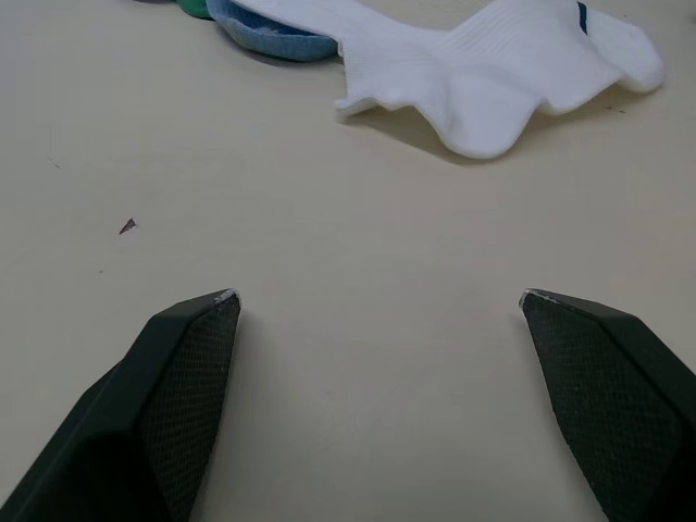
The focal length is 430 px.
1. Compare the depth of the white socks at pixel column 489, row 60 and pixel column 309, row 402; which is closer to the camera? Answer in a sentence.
Between the white socks at pixel column 489, row 60 and pixel column 309, row 402, the one more in the foreground is pixel column 309, row 402.
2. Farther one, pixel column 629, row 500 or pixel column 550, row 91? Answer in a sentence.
In terms of distance to the camera, between pixel column 629, row 500 and pixel column 550, row 91 the larger belongs to pixel column 550, row 91.
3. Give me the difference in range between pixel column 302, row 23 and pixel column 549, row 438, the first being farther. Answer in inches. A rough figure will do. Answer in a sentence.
Depth-wise, pixel column 302, row 23 exceeds pixel column 549, row 438 by 5 in.
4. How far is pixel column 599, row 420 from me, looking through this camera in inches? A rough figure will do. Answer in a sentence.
The distance between the lens and pixel column 599, row 420 is 3 in.
